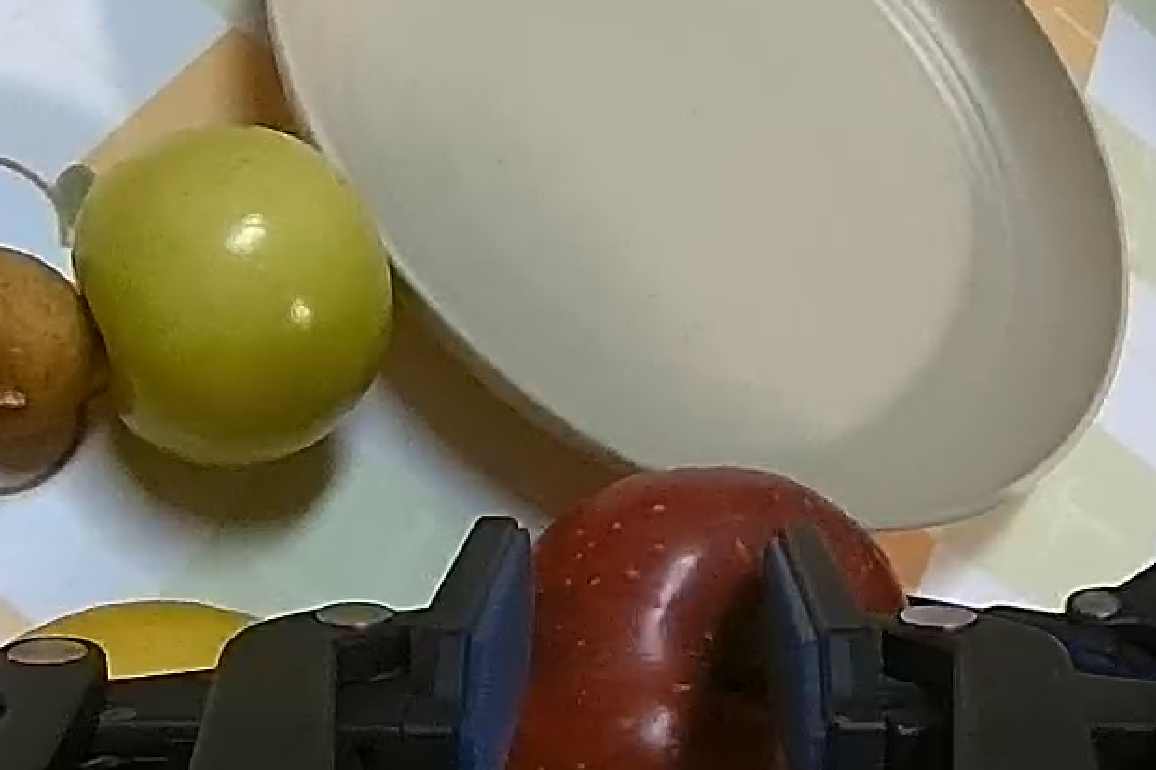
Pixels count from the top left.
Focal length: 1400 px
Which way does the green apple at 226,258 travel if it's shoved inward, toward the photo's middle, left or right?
right
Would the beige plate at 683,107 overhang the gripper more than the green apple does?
yes
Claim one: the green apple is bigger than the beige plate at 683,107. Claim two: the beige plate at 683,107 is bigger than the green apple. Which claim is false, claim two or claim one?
claim one
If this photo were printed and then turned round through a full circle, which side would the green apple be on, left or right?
left
